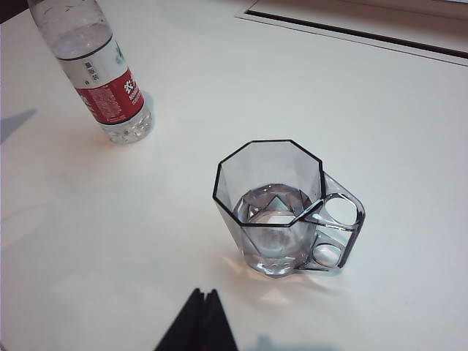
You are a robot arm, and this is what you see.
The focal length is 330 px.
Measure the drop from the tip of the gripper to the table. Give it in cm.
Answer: The tips are 19.2 cm up.
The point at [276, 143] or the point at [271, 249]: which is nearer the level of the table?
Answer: It's the point at [271, 249].
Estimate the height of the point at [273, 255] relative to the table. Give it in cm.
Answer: It's 5.1 cm up.
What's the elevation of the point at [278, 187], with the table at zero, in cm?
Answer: Its height is 5.2 cm.
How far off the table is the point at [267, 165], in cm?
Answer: It's 8.1 cm up.
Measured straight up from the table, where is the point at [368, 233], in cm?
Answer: It's 0.0 cm up.
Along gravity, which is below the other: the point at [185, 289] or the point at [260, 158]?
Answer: It's the point at [185, 289].
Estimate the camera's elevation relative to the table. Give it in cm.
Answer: It's 28.8 cm up.
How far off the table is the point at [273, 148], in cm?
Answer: It's 9.8 cm up.
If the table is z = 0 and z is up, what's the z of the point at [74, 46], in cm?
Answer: It's 13.9 cm up.
